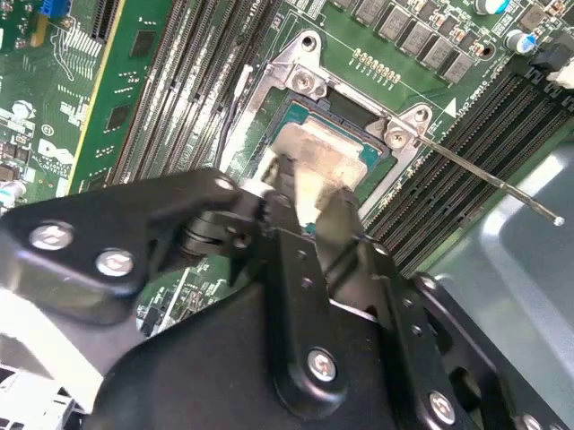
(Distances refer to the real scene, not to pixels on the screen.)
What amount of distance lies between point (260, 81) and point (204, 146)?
38mm

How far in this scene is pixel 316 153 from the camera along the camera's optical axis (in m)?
0.15

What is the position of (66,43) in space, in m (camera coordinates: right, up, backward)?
(-0.085, 0.066, -0.137)

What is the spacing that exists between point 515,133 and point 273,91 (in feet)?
0.34

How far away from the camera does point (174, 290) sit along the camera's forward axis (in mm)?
211

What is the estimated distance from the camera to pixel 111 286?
0.06 metres

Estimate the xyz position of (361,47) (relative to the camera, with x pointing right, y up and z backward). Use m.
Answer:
(0.029, 0.064, -0.136)

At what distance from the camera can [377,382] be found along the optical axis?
73 mm

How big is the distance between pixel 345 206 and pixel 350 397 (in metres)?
0.09

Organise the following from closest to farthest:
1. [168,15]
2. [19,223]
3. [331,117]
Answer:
[19,223]
[168,15]
[331,117]

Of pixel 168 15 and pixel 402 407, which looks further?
pixel 168 15

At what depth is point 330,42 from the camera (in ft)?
0.44

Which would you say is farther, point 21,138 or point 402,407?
point 21,138

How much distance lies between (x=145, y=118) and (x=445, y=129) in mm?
128

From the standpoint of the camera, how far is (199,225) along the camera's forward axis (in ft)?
0.33

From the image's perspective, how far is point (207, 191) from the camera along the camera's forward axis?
0.338 ft

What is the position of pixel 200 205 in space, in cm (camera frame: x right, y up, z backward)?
(-2.3, 0.2, -9.7)

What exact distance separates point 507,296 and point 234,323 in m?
0.13

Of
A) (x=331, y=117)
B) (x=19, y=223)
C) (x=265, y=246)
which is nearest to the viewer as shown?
(x=19, y=223)

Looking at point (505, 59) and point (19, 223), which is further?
point (505, 59)

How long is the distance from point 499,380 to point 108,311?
0.09 meters

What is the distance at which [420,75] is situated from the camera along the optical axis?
141 millimetres

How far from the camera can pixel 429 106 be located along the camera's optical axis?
147 millimetres
